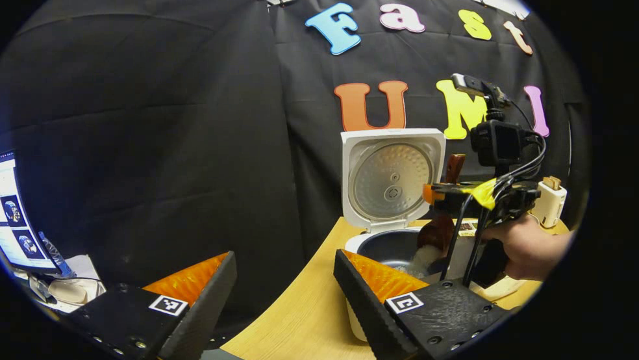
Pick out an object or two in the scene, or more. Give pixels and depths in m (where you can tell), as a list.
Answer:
- dark inner pot [389,249]: 0.421 m
- table [297,329]

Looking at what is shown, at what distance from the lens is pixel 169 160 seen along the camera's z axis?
0.505m

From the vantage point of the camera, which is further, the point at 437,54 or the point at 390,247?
the point at 437,54

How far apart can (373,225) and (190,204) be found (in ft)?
1.800

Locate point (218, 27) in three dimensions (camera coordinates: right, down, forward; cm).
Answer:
(-36.3, -66.3, 51.4)

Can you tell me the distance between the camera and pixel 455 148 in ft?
2.311

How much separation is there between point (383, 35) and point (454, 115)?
0.497m

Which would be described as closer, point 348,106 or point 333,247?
point 333,247

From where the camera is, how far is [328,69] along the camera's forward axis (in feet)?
2.561

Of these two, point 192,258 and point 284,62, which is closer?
point 192,258

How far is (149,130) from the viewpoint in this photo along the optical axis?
0.434m

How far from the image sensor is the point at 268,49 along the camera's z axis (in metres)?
0.724

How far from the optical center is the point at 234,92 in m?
0.639

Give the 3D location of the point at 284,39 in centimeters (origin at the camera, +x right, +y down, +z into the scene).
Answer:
(-14.2, -75.2, 76.4)

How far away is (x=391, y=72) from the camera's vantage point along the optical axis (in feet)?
2.354

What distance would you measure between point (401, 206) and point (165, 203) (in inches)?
25.63

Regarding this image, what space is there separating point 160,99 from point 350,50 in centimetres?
78.9

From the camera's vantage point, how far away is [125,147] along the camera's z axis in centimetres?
38.0
